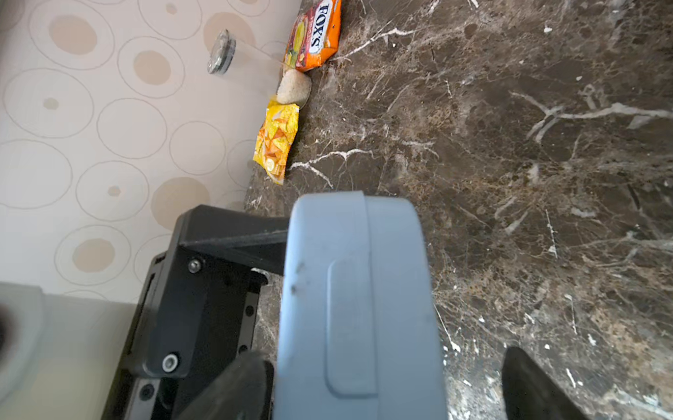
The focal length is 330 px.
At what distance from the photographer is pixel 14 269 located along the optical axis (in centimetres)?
61.4

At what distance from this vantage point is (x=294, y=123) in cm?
56.4

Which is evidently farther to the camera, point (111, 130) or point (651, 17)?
point (111, 130)

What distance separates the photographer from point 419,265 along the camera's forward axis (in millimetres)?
88

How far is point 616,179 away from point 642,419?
13.5cm

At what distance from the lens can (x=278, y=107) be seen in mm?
584

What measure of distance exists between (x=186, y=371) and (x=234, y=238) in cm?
5.7

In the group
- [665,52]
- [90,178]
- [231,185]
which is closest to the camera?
[665,52]

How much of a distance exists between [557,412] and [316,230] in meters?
0.07

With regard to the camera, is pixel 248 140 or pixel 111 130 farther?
pixel 248 140

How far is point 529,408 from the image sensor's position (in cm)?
6.8

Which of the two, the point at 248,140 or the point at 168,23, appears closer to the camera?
the point at 168,23

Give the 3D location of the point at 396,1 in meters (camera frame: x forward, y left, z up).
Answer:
(0.433, -0.085, 0.274)

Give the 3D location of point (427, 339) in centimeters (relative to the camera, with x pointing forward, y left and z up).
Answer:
(8.0, -2.2, -2.9)

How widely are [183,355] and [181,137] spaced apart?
618 millimetres

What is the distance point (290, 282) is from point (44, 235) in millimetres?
710

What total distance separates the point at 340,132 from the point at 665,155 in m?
0.37

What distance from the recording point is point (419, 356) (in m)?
0.08

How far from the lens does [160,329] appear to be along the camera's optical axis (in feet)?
0.53

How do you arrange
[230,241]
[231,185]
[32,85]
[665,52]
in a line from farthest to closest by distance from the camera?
[231,185]
[32,85]
[665,52]
[230,241]

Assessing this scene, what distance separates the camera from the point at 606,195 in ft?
0.67

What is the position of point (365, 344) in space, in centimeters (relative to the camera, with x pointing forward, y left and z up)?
(8.0, -0.7, -2.9)

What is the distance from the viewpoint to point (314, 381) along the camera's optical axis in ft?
0.26
